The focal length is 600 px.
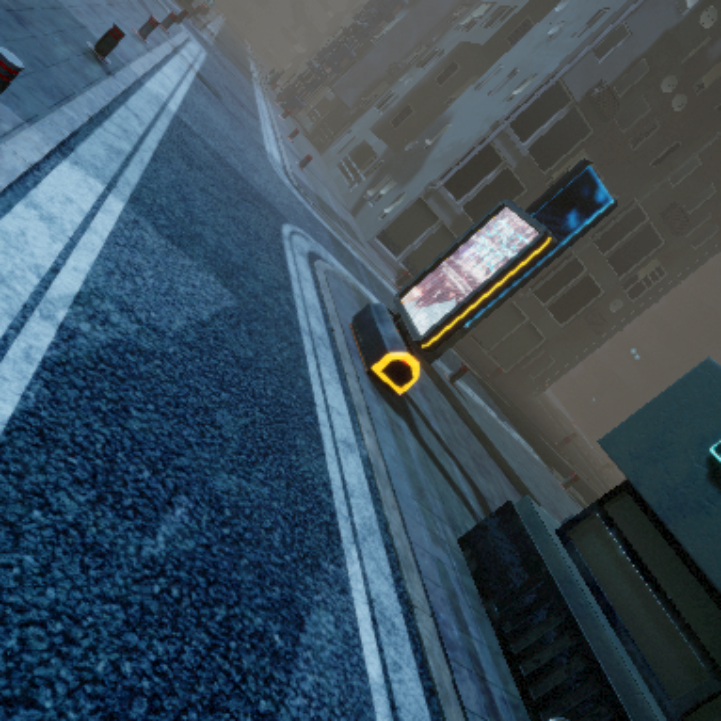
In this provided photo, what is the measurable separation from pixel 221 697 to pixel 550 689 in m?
3.70

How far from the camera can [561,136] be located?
20794 mm

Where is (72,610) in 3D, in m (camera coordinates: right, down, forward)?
(-1.29, 1.11, 2.80)

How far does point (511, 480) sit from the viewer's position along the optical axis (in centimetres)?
1230

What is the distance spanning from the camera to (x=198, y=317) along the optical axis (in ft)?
19.5

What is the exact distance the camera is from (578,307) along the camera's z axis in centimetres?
2481

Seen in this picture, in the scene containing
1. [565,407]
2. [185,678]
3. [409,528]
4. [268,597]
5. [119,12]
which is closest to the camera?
[185,678]

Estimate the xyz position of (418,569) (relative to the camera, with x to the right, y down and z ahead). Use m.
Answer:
(0.57, 1.98, 5.94)

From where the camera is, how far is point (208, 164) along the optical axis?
1058cm

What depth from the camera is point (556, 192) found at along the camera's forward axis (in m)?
12.4

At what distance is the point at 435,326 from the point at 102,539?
6478 mm

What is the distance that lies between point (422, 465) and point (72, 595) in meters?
5.84

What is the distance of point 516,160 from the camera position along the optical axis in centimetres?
2083

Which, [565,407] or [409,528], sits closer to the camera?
[409,528]

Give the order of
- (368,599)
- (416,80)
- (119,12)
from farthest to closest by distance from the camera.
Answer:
(416,80) > (119,12) > (368,599)

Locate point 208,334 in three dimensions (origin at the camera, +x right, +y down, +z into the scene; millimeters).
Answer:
(-1472, -274, 5845)

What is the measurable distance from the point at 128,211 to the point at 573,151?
18.8 meters

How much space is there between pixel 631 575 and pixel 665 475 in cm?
104

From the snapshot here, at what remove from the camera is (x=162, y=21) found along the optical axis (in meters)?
17.9

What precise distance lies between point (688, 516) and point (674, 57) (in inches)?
790

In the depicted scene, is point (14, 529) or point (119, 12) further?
point (119, 12)

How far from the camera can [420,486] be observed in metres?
7.61
